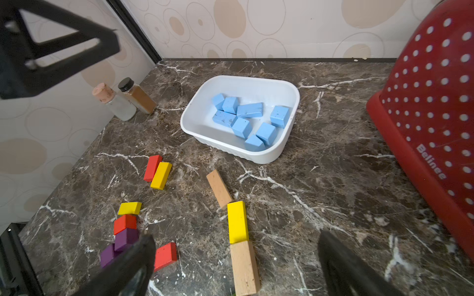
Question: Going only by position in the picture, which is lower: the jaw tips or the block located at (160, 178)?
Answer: In the picture, the jaw tips appear lower than the block located at (160, 178).

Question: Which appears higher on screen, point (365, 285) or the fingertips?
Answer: In the picture, the fingertips appear higher than point (365, 285).

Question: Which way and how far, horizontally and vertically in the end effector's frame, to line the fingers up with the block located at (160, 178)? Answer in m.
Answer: Move the gripper 0.177m left and 0.145m down.

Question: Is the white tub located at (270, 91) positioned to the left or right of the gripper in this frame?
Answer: right

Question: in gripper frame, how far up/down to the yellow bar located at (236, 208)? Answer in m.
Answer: It's 0.135m down in the gripper's frame.

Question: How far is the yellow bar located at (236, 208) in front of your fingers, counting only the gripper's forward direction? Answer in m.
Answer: I'd say 0.156m.

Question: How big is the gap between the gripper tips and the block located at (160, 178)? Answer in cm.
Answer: My estimate: 33.9cm.

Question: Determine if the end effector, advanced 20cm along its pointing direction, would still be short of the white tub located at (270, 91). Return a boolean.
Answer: True

